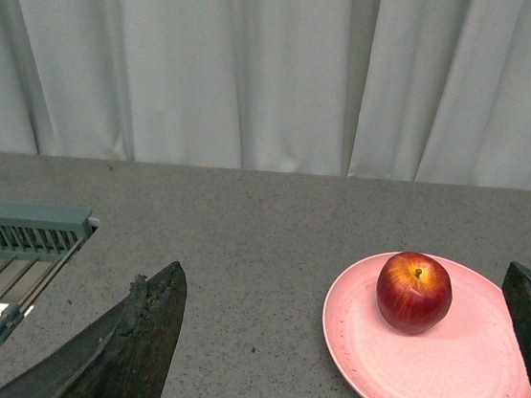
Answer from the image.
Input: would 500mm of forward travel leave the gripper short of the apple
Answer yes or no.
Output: no
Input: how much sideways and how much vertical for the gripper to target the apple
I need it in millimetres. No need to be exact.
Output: right by 99mm, down by 196mm
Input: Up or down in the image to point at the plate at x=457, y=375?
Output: down
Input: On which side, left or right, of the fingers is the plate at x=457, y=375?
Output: right
